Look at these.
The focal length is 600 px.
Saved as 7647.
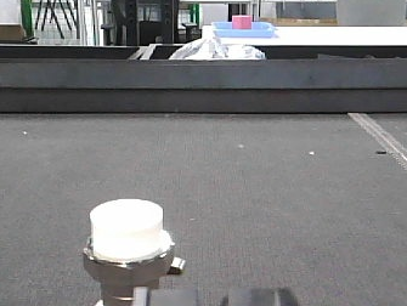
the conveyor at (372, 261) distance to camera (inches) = 19.3
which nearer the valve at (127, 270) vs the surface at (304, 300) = valve at (127, 270)
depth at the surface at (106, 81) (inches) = 36.9
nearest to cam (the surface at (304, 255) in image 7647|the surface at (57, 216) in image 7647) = surface at (304, 255) in image 7647
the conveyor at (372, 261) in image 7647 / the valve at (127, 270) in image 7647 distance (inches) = 9.6
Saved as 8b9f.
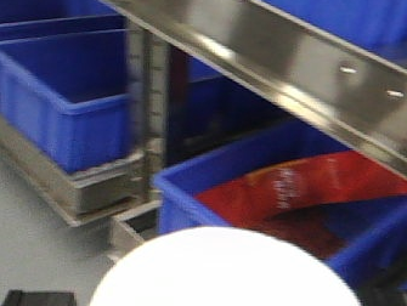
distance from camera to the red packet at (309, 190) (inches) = 50.0
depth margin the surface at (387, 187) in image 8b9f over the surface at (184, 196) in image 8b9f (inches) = 8.4
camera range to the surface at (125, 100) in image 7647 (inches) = 37.5
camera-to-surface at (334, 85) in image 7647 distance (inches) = 37.3
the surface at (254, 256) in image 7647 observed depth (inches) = 19.7
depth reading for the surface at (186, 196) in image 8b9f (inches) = 41.4
